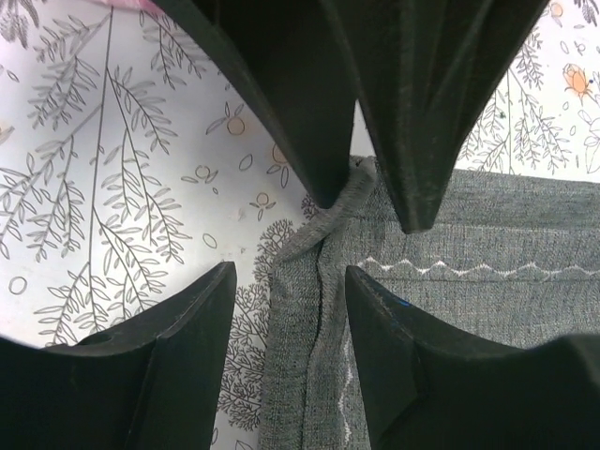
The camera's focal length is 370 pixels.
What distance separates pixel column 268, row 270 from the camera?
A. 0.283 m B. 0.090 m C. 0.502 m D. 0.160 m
D
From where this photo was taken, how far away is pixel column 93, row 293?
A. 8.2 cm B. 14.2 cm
B
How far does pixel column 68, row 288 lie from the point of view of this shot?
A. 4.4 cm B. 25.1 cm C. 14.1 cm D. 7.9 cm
C
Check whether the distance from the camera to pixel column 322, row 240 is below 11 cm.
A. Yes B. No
B
